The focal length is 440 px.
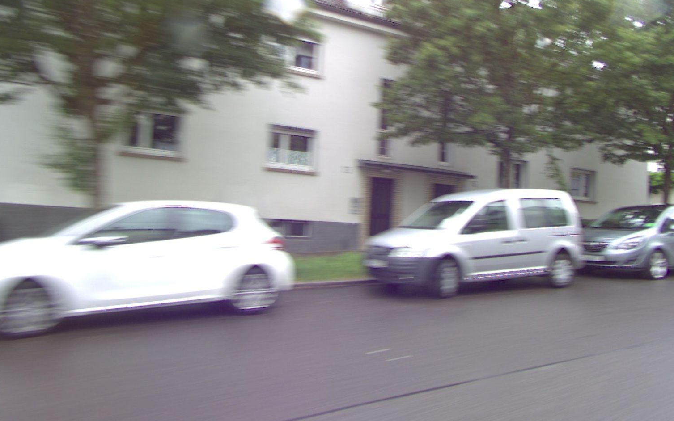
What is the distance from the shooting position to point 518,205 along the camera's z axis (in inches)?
329

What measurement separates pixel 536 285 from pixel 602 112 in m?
8.42

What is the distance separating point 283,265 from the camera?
5982mm

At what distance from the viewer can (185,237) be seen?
5.45m

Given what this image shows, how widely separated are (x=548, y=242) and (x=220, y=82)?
715 cm

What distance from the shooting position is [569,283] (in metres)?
8.39

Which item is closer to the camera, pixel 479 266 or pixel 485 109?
pixel 479 266

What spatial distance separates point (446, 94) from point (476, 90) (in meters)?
1.91

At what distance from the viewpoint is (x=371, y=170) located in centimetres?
1386

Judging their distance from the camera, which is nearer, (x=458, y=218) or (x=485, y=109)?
(x=458, y=218)

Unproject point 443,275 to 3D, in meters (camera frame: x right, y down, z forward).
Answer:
(1.74, 1.03, 7.30)

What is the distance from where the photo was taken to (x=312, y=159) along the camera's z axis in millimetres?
13090

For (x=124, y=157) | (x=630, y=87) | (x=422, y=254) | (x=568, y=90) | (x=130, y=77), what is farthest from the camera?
(x=568, y=90)

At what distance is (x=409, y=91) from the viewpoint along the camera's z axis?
35.0 feet

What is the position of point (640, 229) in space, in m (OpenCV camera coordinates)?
(6.45, 0.38, 9.63)

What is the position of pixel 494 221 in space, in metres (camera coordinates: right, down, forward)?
(2.91, 0.19, 8.28)

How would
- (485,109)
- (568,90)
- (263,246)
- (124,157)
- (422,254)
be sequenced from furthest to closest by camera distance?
(568,90) → (124,157) → (485,109) → (422,254) → (263,246)

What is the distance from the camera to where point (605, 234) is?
987 centimetres

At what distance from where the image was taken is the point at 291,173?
41.8ft

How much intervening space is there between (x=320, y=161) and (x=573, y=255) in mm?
7107

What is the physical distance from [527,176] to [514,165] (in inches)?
27.6

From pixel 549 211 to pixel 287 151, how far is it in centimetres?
732

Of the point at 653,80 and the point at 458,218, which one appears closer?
the point at 458,218
